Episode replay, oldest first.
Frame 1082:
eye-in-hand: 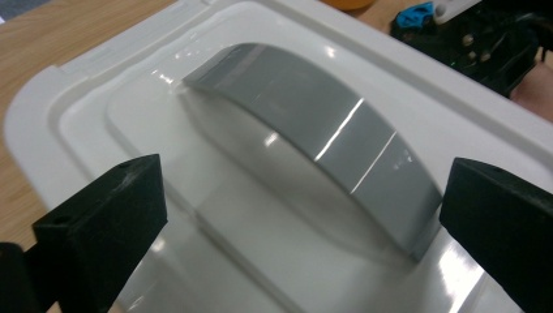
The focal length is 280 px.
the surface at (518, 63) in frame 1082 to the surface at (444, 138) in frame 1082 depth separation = 1.8 inches
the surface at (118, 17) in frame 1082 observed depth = 14.5 inches
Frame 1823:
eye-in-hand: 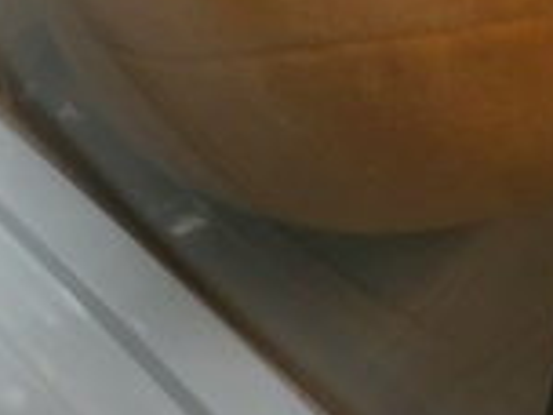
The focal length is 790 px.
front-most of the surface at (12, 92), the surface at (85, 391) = the surface at (85, 391)
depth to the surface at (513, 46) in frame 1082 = 7.4 inches
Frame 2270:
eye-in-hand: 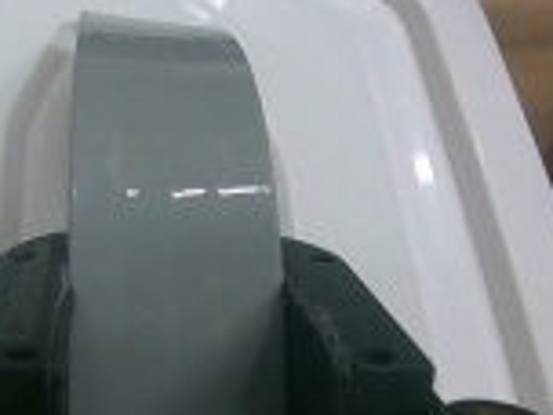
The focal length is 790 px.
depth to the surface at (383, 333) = 3.4 inches
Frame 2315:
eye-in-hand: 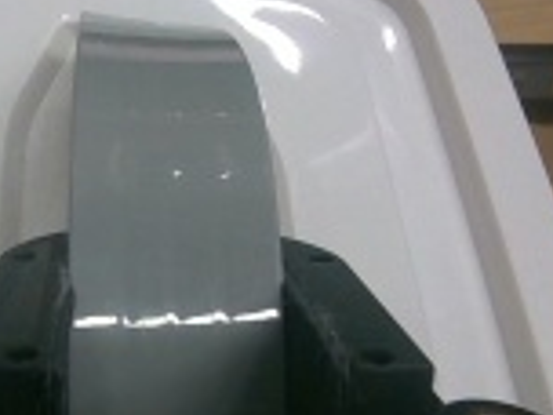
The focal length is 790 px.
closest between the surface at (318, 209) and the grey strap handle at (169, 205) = the grey strap handle at (169, 205)
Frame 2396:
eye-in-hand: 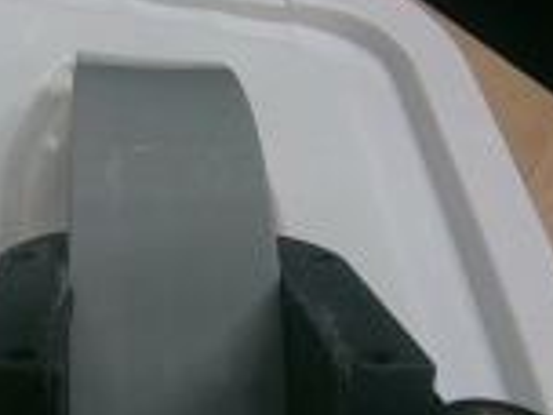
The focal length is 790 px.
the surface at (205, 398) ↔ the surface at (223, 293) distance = 0.5 inches
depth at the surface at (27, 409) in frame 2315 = 2.8 inches
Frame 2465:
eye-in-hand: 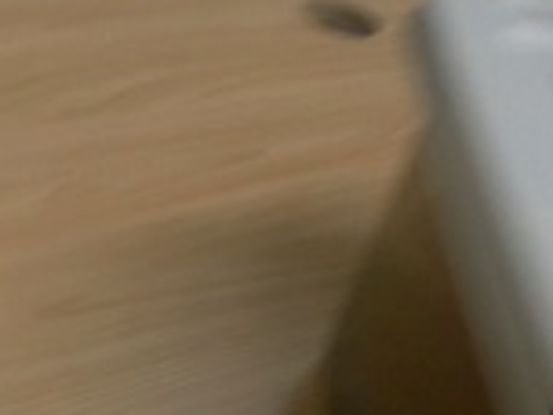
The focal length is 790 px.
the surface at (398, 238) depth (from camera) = 14.4 inches
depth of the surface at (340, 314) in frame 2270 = 3.5 inches
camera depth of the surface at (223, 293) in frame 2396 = 3.7 inches
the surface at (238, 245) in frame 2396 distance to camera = 3.9 inches
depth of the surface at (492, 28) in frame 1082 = 7.4 inches
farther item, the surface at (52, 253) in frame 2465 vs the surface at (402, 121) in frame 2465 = the surface at (402, 121) in frame 2465
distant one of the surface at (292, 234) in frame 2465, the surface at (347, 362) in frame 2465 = the surface at (292, 234) in frame 2465
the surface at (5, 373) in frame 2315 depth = 2.8 inches
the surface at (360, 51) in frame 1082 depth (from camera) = 6.9 inches
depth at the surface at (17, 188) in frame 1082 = 9.9 inches
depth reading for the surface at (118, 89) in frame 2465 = 15.4 inches
